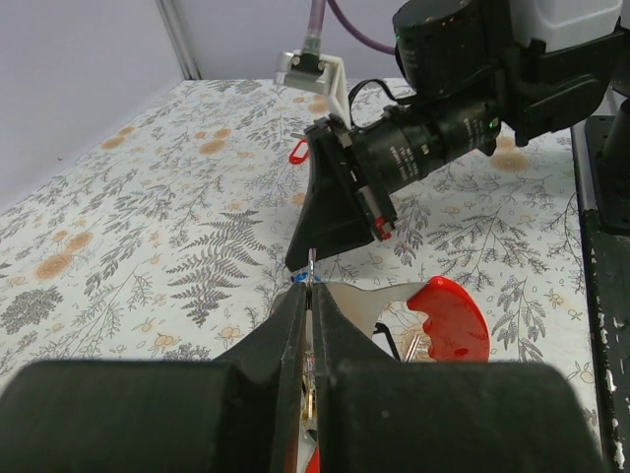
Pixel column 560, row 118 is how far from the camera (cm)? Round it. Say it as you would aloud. twenty-seven centimetres
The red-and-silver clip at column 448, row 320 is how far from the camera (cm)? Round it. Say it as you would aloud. sixteen centimetres
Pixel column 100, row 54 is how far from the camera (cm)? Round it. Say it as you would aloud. sixty-six centimetres
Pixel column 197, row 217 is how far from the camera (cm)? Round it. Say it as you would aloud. forty-five centimetres
